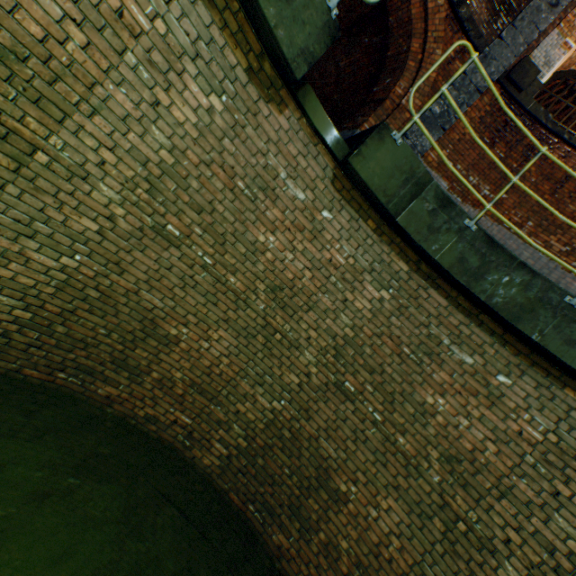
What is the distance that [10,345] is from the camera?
306 cm

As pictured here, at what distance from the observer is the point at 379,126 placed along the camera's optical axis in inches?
131

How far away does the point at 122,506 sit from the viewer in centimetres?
414

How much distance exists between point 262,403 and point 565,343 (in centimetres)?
376

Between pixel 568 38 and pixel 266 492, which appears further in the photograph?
pixel 568 38

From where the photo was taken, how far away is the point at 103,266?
10.2 ft

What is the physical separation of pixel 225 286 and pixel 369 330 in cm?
208

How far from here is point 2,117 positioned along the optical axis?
2129 millimetres

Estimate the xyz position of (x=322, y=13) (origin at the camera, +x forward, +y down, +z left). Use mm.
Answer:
(2643, -2515, -318)

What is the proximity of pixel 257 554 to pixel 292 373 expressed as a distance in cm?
250

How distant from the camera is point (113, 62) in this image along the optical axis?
2.32 m

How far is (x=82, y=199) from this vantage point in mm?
2713

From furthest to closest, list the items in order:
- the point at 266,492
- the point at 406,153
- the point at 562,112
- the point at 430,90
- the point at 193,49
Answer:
the point at 562,112
the point at 430,90
the point at 266,492
the point at 406,153
the point at 193,49

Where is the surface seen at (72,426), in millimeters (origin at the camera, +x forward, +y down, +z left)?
(3725, 1787, 2788)

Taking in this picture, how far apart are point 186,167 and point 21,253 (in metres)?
1.74

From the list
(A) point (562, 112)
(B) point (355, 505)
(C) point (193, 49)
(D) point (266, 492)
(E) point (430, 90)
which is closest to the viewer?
(C) point (193, 49)

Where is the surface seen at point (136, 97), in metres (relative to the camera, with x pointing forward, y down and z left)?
(2.52, -1.67, 1.33)

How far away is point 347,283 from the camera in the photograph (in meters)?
4.02

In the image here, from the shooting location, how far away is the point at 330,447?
13.1 ft

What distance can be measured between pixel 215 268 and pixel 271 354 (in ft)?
4.67

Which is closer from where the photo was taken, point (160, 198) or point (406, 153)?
point (160, 198)

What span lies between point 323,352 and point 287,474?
1792mm
